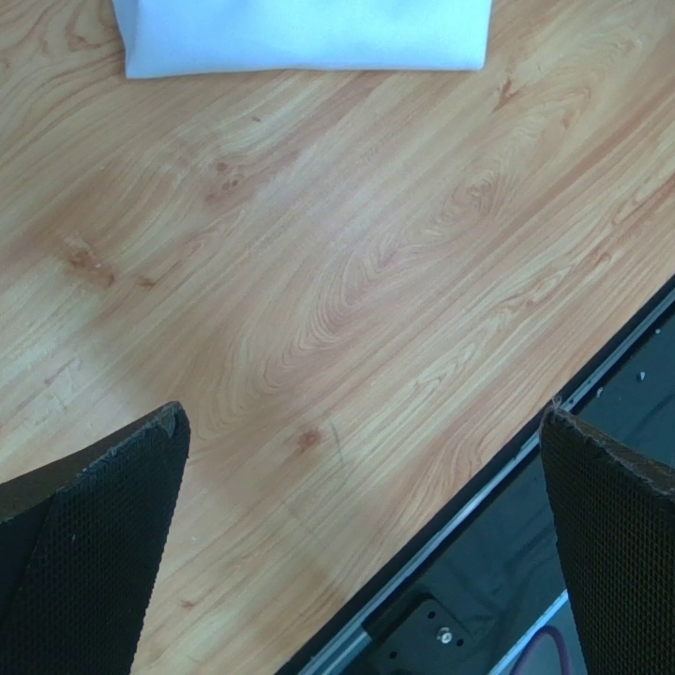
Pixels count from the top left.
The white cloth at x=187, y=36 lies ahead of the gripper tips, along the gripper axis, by 9.7 inches.
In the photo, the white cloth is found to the left of the gripper.
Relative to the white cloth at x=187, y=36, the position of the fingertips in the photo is lower.
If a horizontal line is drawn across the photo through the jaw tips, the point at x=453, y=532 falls below it.
